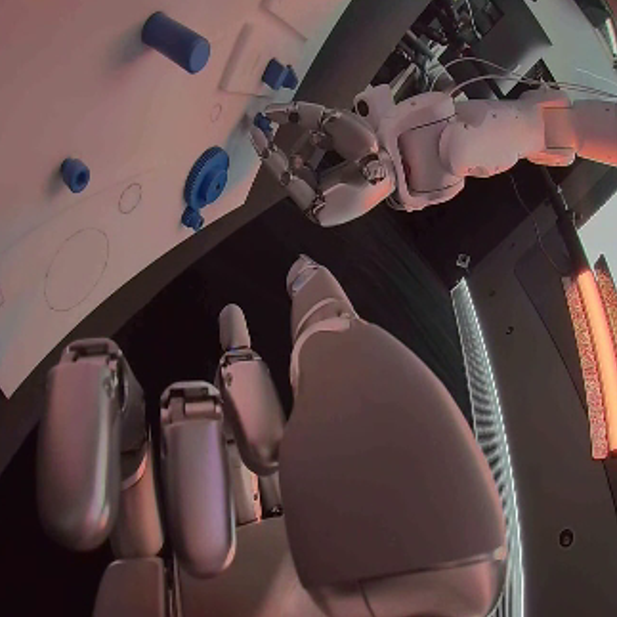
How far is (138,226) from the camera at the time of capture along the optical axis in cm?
20.6

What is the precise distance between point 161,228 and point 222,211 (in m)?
0.135

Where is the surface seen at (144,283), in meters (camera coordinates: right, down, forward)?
(-0.205, -0.032, 0.287)

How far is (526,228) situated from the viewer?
2315 mm

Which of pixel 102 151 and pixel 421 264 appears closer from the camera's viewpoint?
pixel 102 151

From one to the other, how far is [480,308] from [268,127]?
3.076 meters

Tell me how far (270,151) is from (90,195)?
18.4cm

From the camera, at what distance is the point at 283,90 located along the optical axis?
29.3 centimetres

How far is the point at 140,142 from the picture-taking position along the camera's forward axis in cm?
15.3

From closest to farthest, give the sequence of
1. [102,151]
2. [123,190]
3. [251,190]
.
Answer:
[102,151] < [123,190] < [251,190]

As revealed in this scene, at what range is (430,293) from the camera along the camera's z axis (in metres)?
2.527

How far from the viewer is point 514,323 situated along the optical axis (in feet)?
6.931

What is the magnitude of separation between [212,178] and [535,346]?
2557 millimetres

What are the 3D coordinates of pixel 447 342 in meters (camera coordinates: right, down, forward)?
(1.385, 0.234, 2.334)

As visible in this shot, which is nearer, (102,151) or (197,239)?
(102,151)

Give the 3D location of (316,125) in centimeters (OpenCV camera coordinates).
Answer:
(0.8, -15.4, 25.0)

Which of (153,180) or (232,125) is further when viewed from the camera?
(232,125)

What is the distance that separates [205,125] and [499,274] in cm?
329.7

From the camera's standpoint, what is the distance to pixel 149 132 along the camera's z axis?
0.156m

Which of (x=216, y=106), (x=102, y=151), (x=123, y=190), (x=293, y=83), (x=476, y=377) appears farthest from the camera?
(x=476, y=377)

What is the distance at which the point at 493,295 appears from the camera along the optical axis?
250.0cm

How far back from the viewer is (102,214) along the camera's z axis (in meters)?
0.155

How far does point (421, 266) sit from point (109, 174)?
2851 millimetres
